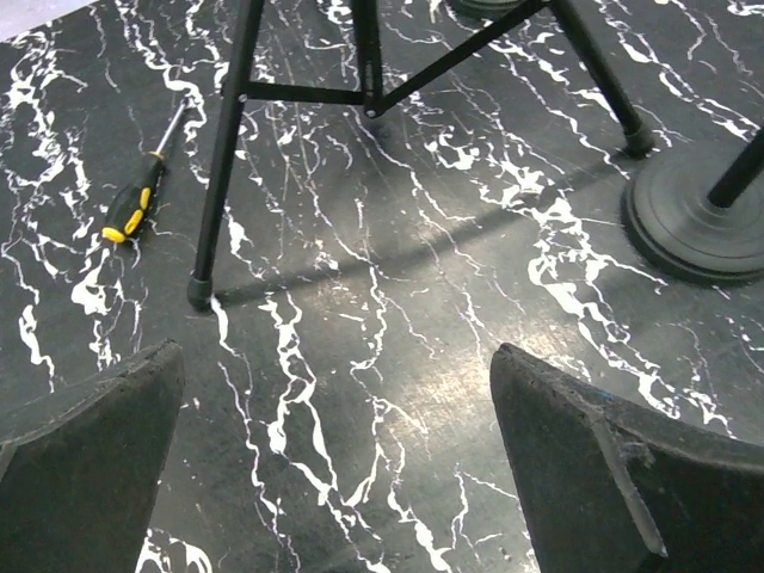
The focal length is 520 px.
Hey, can you tell me whether the gripper is to the left of the yellow-and-black screwdriver near [133, 199]? Format: JSON
Answer: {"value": false}
In the photo, is the round-based mic holder near [709, 214] further right or further left than the tall black tripod near [242, 90]? Format: JSON
Answer: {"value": "right"}
To head to the yellow-and-black screwdriver near [133, 199], should the tall black tripod near [242, 90] move down or up in the image? Format: JSON
Answer: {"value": "down"}
Relative to where the round-based mic holder near [709, 214] is in the frame, is the tall black tripod near [242, 90] up or down? Format: JSON
Answer: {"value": "up"}
